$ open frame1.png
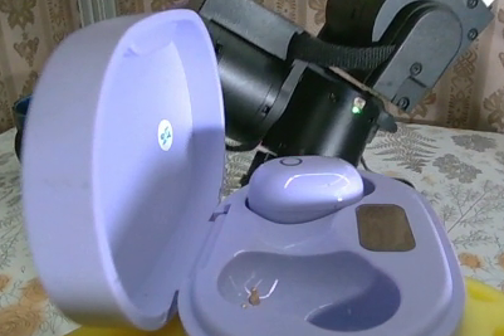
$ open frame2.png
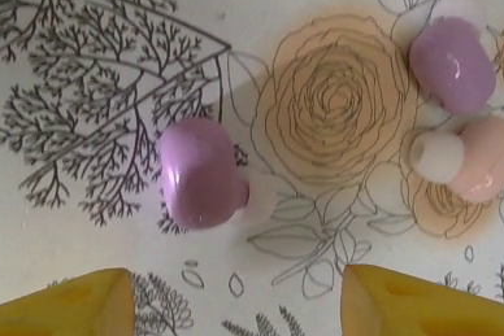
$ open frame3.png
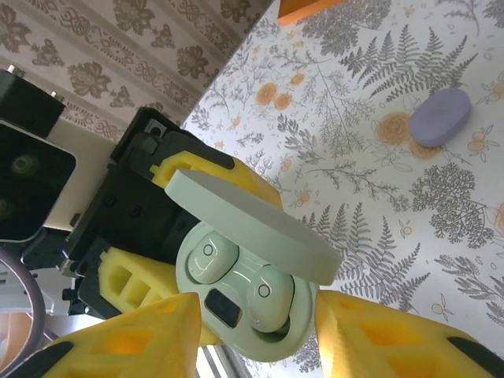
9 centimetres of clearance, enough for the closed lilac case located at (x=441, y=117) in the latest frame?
yes

